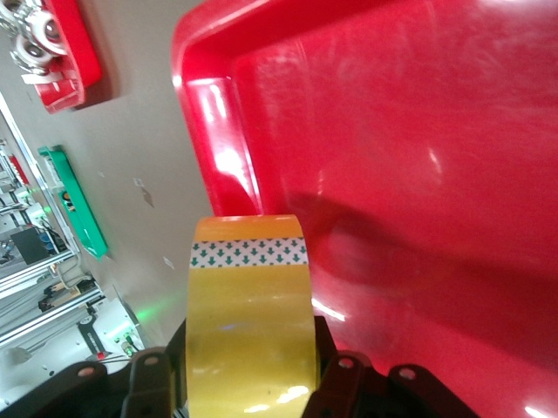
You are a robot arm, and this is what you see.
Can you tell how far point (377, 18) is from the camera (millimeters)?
130 millimeters
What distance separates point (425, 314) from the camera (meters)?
0.175 meters
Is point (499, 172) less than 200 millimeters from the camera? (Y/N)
Y
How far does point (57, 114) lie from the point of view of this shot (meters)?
0.699 meters
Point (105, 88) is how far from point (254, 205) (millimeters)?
291 millimeters
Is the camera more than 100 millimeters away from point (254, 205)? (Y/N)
Y
